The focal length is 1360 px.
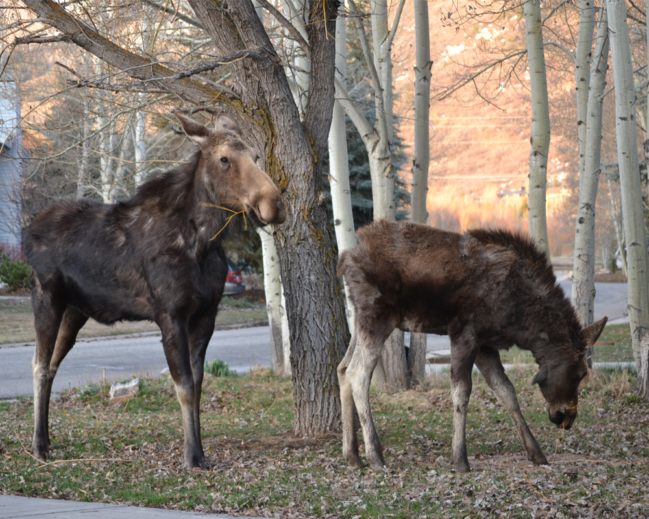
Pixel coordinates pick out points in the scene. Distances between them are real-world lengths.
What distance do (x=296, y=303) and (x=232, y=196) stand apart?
2.18 metres

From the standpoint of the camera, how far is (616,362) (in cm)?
2464

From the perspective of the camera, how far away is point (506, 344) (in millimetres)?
12023

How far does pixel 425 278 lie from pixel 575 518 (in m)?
3.43

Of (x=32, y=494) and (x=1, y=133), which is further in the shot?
(x=1, y=133)

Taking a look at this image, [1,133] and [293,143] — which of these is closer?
[293,143]

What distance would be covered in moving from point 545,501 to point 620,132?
9.30m

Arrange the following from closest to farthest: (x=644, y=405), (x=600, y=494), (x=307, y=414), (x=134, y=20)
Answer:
(x=600, y=494)
(x=307, y=414)
(x=644, y=405)
(x=134, y=20)

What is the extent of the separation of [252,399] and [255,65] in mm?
7467

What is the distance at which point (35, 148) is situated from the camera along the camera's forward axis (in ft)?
70.2

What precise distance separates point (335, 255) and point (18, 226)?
3984 centimetres

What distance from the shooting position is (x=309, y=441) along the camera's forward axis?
13.4 m

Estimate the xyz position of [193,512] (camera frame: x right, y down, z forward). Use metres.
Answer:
(-0.87, 1.70, 9.09)

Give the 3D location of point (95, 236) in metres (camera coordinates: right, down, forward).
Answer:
(-2.15, -0.22, 12.75)

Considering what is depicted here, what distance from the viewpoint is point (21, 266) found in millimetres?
50250

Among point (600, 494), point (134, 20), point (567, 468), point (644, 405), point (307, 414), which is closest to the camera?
point (600, 494)

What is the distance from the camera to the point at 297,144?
13.5 m

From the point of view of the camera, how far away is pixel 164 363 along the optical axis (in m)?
28.9

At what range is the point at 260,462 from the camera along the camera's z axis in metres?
12.0

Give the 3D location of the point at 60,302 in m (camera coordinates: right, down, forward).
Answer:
(-2.51, 0.41, 12.94)

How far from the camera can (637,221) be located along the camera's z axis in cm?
1761

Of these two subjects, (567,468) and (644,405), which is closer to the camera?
(567,468)

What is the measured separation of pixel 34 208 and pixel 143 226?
36.6 m
